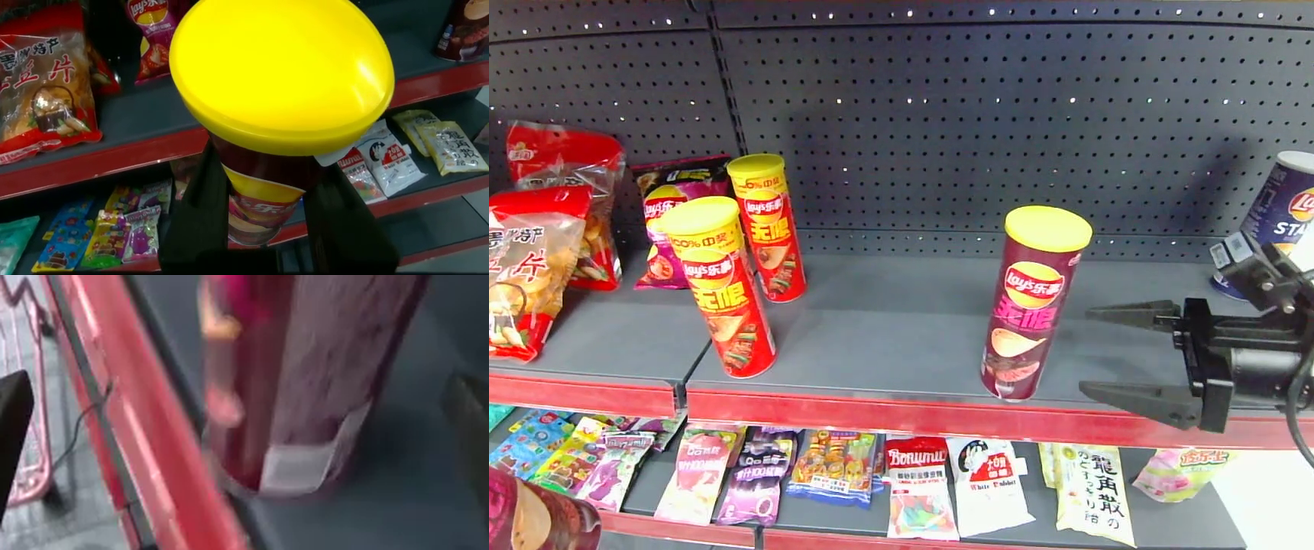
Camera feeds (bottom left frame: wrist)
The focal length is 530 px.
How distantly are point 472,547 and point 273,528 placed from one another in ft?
0.249

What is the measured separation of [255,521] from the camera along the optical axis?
0.696ft

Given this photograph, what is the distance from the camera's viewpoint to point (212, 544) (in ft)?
0.684

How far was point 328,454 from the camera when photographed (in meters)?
0.196

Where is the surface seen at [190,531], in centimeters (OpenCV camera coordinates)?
(-2.2, 4.8, 21.2)

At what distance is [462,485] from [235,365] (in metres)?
0.121

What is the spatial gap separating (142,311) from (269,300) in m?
0.147

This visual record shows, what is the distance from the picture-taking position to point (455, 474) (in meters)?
0.231

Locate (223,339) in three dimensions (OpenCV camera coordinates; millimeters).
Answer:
(-6, -22, 159)

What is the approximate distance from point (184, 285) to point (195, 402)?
2.99 inches

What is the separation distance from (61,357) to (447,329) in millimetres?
1243

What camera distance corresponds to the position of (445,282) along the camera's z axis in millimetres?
296

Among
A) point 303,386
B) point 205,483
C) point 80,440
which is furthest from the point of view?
point 80,440

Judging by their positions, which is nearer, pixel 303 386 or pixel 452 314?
pixel 303 386

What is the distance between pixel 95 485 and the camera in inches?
47.71

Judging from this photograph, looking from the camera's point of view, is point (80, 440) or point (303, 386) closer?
point (303, 386)

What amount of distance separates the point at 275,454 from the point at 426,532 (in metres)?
0.072

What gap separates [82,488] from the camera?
120.7 centimetres

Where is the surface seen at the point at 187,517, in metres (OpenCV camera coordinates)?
(-0.023, 0.043, 0.215)

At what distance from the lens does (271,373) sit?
16.0 centimetres

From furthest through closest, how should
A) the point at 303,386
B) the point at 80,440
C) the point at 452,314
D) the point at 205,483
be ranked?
the point at 80,440
the point at 452,314
the point at 205,483
the point at 303,386

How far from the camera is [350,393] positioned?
0.171 meters

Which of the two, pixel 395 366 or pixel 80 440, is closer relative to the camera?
pixel 395 366
